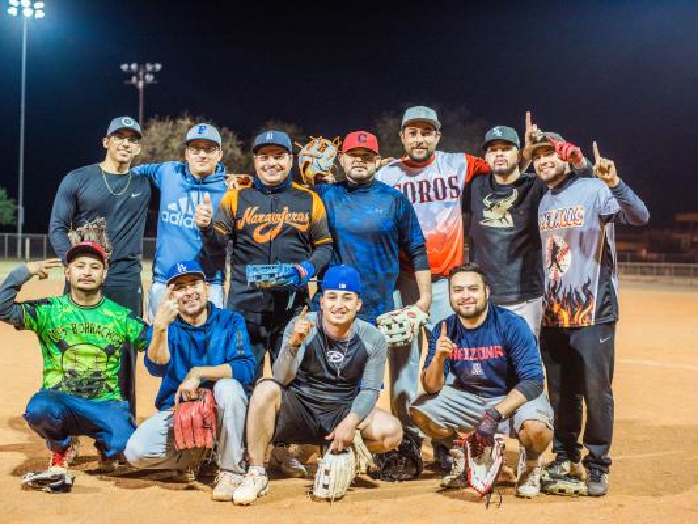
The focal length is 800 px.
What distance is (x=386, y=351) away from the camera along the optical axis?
5815 millimetres

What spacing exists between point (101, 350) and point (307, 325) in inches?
60.1

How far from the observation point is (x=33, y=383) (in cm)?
919

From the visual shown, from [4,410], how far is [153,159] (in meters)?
43.5

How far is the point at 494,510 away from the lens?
16.7 feet

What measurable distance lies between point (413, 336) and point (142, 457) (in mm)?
2105

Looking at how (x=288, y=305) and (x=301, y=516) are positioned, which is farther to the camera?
(x=288, y=305)

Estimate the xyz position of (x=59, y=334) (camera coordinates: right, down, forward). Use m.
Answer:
(-2.02, 0.51, 5.61)

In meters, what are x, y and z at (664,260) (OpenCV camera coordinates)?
(17.98, -0.11, 45.52)

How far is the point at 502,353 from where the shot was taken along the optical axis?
5.63 meters

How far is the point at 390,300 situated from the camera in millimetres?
6186

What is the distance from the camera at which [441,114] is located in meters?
52.0

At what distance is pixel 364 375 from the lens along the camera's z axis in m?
5.60

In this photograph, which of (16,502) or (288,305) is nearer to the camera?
(16,502)

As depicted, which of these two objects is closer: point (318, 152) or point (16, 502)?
point (16, 502)

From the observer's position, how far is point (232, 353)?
561 centimetres

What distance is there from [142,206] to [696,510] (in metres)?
4.66

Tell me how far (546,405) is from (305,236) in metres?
2.14

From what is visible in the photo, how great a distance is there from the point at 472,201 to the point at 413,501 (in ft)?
8.02

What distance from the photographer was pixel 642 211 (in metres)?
5.55

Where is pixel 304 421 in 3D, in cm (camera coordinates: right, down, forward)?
(-31, 110, 554)
